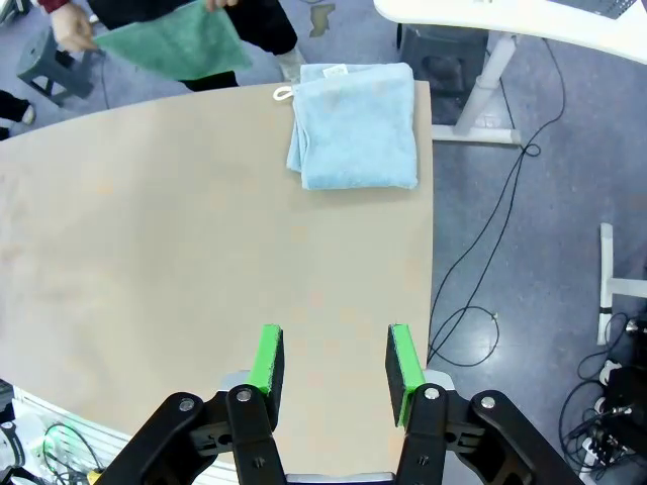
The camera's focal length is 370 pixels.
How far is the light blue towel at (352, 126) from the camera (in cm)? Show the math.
True size ≈ 16.2 cm
Opposite edges: (294, 126), (411, 126)
Size in pixels = 411 - 294 = 117 px
Distance = focal length * true size / size in pixels = 370 * 16.2 / 117 = 51.2 cm
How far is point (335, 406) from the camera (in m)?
0.484
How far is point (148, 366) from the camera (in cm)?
53.4
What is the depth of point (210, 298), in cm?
52.0
